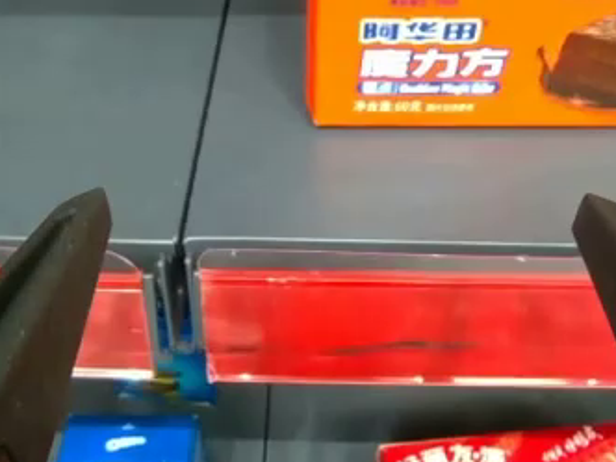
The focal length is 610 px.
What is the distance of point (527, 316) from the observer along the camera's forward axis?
20.4 centimetres

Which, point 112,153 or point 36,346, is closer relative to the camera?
point 36,346

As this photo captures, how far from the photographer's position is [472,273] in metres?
0.199

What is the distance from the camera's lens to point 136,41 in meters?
0.273

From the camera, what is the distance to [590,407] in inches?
22.54

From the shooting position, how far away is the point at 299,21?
0.282 meters

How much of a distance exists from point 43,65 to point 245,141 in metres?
0.103

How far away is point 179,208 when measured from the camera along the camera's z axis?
212 millimetres

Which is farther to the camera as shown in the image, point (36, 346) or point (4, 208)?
point (4, 208)

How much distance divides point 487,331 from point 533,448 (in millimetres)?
324

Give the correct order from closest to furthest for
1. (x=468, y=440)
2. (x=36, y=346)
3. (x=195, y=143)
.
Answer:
1. (x=36, y=346)
2. (x=195, y=143)
3. (x=468, y=440)

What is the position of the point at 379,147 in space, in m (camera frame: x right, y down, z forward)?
(0.027, -0.032, 0.230)

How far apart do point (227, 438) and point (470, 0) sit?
0.490 meters

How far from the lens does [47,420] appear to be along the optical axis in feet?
0.295

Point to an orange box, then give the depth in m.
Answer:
[585, 8], 0.199 m

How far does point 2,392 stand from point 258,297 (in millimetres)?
124

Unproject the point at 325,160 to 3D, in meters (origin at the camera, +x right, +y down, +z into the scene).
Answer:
(0.007, -0.026, 0.226)

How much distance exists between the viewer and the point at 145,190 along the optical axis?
0.217 meters
